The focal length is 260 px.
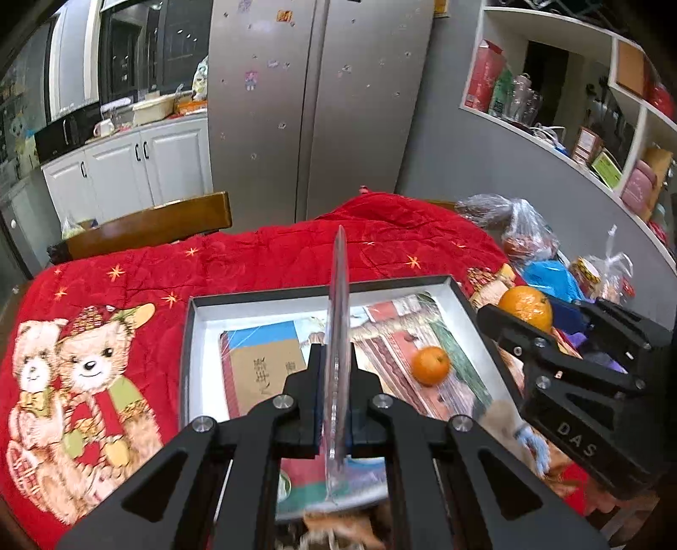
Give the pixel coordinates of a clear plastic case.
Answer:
(337,339)

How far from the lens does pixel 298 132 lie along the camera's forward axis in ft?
3.11

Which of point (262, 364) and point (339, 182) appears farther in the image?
point (339, 182)

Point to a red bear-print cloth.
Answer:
(106, 296)

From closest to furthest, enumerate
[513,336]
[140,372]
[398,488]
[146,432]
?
[398,488] < [513,336] < [146,432] < [140,372]

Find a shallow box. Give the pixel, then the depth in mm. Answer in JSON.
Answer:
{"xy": [199, 339], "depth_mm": 236}

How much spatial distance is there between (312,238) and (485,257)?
1.008 ft

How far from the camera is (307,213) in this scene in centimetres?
124.9

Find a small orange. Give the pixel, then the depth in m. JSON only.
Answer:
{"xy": [430, 365], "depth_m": 0.225}

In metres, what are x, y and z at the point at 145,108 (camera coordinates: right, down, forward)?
(-1.065, -1.000, 0.941)

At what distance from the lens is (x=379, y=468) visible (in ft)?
0.58

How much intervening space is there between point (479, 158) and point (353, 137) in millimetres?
543

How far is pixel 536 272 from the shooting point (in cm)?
35.2

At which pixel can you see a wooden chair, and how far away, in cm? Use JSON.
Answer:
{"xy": [148, 226], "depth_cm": 41.4}

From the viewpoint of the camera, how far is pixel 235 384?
0.22 metres

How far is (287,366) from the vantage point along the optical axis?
0.24 m

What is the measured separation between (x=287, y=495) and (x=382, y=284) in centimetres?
23.7

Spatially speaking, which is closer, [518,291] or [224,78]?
[518,291]

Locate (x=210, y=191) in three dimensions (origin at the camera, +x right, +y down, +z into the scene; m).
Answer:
(-0.743, -0.565, 1.400)

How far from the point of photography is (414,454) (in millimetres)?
51

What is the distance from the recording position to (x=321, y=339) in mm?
264

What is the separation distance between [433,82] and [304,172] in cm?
75.0
